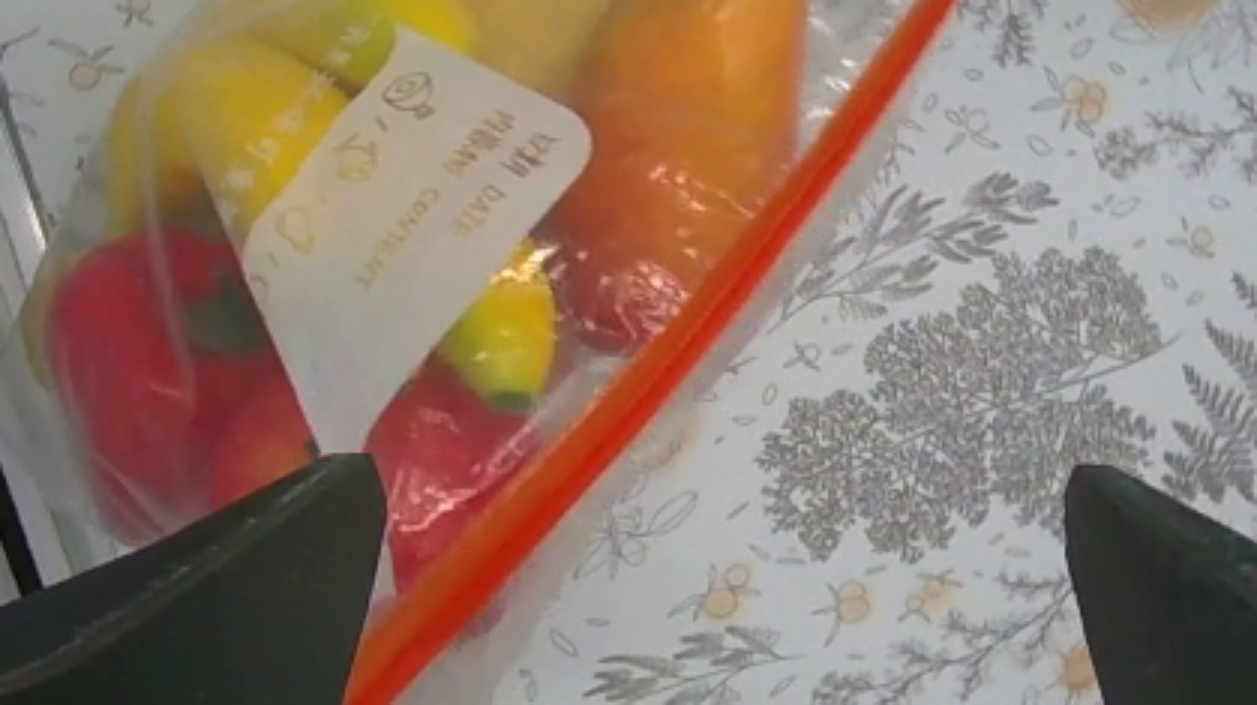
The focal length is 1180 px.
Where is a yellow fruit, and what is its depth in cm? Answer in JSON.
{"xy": [496, 346], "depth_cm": 21.5}
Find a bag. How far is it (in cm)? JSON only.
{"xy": [457, 190], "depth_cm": 22.5}
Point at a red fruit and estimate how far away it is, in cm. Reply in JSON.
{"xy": [157, 340], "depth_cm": 27.6}
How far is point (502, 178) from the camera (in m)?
0.23
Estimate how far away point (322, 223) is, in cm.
22.6
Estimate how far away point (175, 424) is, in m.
0.27
